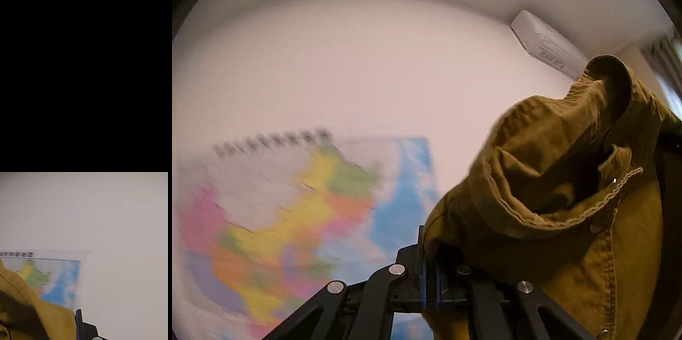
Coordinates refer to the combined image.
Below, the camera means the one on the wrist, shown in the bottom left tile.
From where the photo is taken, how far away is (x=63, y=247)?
60.4 cm

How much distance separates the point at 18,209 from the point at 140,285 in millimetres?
786

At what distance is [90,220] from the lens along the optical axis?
2.027ft

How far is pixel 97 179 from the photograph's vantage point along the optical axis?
2.283 ft

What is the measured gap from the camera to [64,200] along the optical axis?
0.690m

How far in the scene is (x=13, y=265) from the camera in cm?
64.1

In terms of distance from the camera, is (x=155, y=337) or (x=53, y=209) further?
(x=53, y=209)

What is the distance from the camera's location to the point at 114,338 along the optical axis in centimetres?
44.6

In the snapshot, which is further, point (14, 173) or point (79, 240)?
point (14, 173)

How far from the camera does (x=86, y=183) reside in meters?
0.701

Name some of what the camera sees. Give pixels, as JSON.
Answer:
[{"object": "shirt", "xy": [26, 309]}]

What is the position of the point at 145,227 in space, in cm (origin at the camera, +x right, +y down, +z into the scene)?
(27.0, -13.6, 55.7)

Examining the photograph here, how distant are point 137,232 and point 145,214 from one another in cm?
10.8

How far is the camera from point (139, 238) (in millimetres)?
548

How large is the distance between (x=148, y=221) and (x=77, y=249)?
0.347m

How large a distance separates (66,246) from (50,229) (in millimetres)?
133

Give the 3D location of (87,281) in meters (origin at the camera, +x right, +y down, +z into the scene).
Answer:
(0.012, 0.102, 0.537)

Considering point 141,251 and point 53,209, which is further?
point 53,209
